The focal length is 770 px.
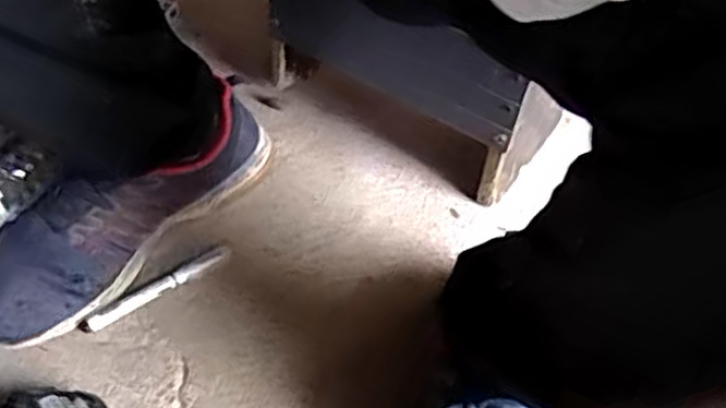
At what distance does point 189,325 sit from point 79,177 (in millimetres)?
147

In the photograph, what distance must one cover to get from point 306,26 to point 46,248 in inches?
11.47

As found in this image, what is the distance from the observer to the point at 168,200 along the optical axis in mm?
637

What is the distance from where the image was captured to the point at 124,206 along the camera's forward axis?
1.995 ft

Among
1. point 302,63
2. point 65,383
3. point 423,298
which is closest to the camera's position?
point 65,383

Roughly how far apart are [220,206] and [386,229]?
5.89 inches

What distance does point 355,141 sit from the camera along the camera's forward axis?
758 mm

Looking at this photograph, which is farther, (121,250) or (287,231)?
(287,231)

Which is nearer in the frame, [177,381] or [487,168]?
[177,381]

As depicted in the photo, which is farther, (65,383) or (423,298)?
(423,298)

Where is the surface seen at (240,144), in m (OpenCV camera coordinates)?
(-0.106, -0.051, 0.669)

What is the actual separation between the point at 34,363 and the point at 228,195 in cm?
20.9

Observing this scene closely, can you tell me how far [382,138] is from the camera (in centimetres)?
76.2

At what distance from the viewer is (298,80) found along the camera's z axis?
788 mm

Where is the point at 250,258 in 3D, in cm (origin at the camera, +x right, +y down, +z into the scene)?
(-9.7, 4.7, 66.9)

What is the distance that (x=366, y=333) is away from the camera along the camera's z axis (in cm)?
63.5

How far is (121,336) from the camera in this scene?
2.033ft

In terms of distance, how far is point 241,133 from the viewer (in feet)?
2.185

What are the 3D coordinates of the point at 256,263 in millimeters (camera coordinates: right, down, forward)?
(-91, 51, 666)

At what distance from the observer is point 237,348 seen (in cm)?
61.9

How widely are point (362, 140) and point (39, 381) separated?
1.170 feet

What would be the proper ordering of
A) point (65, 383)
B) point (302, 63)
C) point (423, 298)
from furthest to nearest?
point (302, 63)
point (423, 298)
point (65, 383)

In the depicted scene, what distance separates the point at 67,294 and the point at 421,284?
0.935 feet
